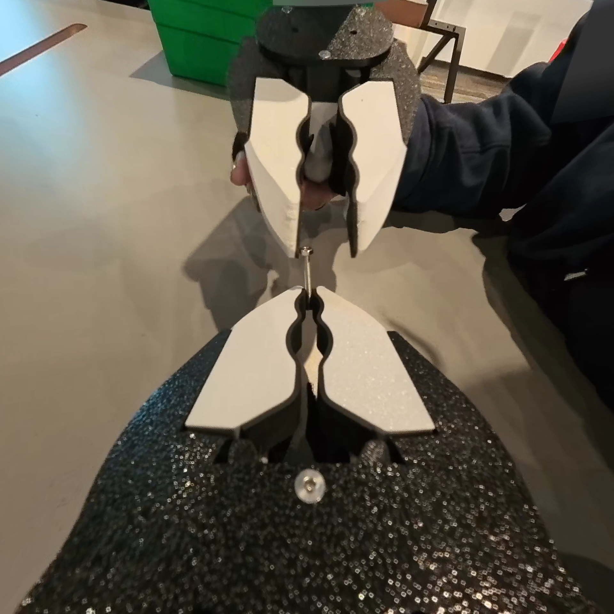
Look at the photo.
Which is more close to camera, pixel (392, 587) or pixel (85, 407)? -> Pixel (392, 587).
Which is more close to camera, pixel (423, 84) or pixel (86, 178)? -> Pixel (86, 178).
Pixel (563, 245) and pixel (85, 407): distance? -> 33.7cm or so.
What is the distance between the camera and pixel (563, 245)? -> Approximately 19.9cm.
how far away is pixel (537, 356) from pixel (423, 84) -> Best guess: 351.8cm.
